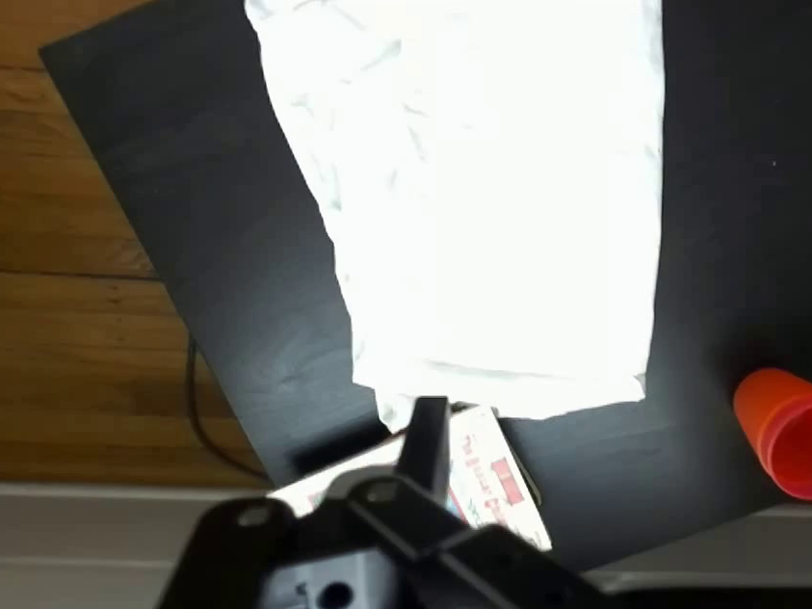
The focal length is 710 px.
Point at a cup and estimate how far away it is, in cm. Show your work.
Pixel: (772, 425)
Endpoints: (780, 489), (789, 372)
Apparent size = √((789 - 780)² + (489 - 372)²) = 117 px
Real size ≈ 9.3 cm
Depth = focal length × real size / apparent size = 710 × 9.3 / 117 = 56.4 cm
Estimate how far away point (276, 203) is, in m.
0.53
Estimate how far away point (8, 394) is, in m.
1.09
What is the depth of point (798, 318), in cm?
58.0
